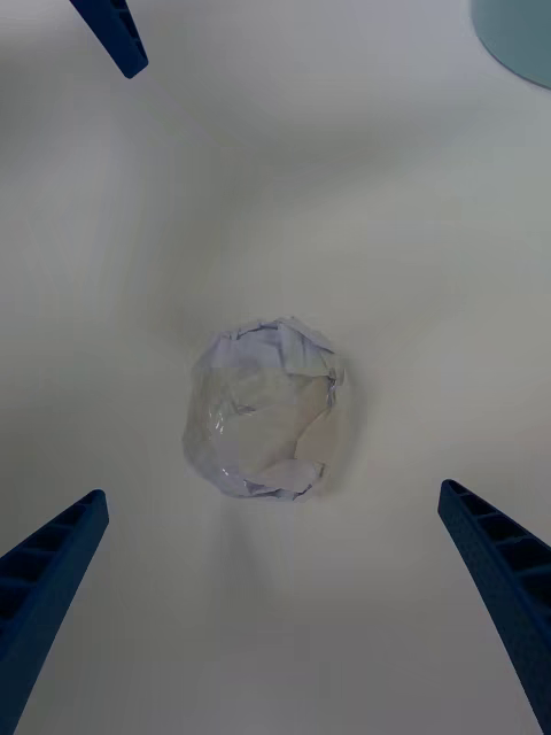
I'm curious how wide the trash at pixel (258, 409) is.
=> about 5.6 cm
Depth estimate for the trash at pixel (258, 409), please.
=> about 17.0 cm
